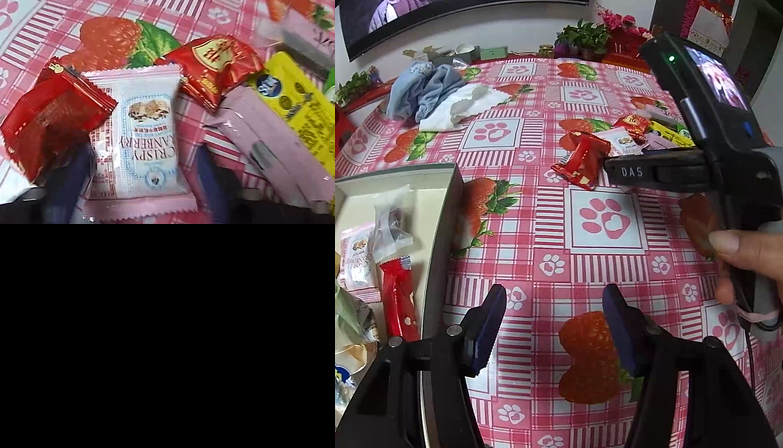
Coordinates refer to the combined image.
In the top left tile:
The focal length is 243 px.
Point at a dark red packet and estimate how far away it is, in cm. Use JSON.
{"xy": [53, 123], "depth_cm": 11.4}
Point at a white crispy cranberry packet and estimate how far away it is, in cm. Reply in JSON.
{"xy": [146, 134], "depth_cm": 11.5}
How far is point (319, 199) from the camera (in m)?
0.101
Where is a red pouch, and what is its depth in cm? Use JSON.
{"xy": [218, 66], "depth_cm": 13.3}
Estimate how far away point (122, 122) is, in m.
0.118
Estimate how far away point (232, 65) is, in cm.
13.7
